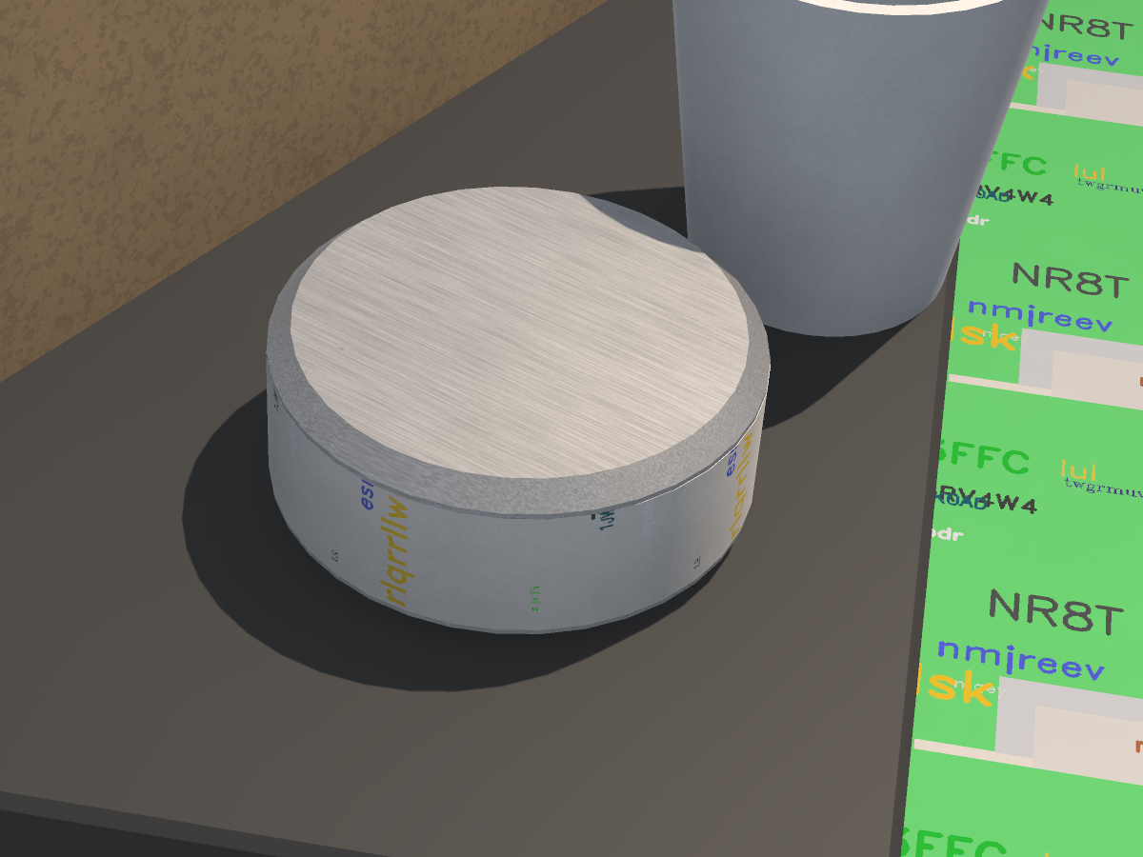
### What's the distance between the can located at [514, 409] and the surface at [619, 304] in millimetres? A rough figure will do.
About 33 millimeters

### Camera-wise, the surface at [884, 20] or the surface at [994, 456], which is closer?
The surface at [884, 20]

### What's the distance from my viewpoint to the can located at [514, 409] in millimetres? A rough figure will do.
About 437 millimeters

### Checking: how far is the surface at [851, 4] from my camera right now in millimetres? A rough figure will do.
About 452 millimeters

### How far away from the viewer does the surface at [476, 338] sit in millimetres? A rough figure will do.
About 450 millimeters

